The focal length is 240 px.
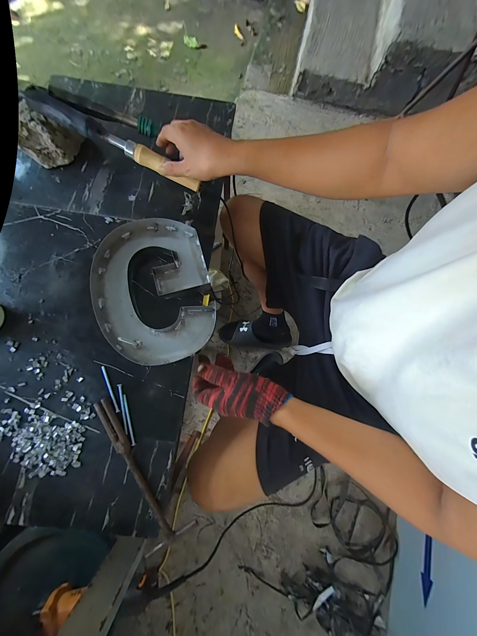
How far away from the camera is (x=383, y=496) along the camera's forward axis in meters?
0.30

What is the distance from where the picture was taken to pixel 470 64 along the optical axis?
106.1 centimetres

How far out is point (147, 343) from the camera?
403 mm

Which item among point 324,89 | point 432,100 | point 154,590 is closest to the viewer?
point 154,590

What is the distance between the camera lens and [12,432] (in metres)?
0.35

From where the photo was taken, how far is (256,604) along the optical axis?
0.79m

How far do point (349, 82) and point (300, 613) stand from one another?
90.92 inches

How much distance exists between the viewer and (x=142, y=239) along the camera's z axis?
17.50 inches

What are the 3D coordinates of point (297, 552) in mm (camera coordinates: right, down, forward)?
(209, 826, 843)

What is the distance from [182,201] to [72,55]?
204.7cm

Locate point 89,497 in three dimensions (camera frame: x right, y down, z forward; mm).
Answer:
(-214, 258, 344)

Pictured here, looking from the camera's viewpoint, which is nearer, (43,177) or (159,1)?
(43,177)

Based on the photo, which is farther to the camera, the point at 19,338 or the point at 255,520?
the point at 255,520

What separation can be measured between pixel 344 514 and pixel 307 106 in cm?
199.6

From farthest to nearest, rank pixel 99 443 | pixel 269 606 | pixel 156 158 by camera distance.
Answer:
pixel 269 606 > pixel 156 158 > pixel 99 443

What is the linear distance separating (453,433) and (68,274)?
57.1 cm

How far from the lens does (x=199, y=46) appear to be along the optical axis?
165.5 centimetres

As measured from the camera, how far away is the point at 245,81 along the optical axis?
1508mm

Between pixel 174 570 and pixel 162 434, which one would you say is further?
pixel 174 570

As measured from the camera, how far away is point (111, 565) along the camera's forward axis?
1.322 feet

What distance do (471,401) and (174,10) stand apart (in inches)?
109.52

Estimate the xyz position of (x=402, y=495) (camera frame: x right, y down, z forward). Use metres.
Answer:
(0.197, 0.213, 0.288)

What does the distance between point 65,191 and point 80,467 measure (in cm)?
48.2
